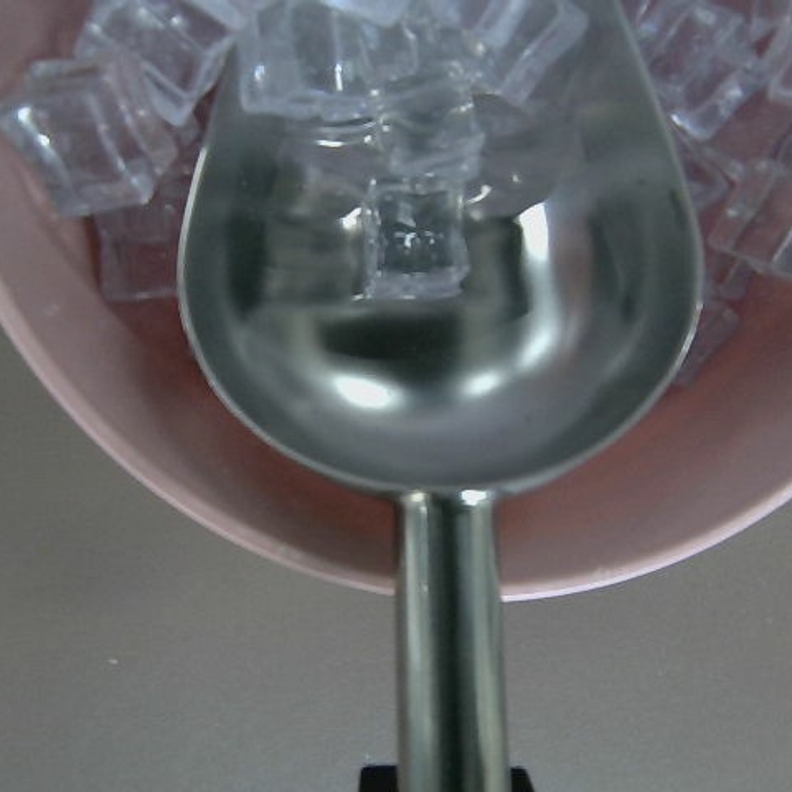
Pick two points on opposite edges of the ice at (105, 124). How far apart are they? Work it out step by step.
Physical span: about 2.7 cm
Edge pixels: (29, 162), (149, 104)
Apparent span = sqrt((149 - 29)^2 + (162 - 104)^2) = 133 px
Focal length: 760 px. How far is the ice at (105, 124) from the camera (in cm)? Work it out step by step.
Depth = focal length * physical span / apparent span = 760 * 2.7 / 133 = 15.4 cm
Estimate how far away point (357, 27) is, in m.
0.164
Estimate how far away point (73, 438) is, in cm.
21.8
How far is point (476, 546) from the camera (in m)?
0.118
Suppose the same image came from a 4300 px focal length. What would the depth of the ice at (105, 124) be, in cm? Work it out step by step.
Depth = focal length * physical span / apparent span = 4300 * 2.7 / 133 = 87.3 cm
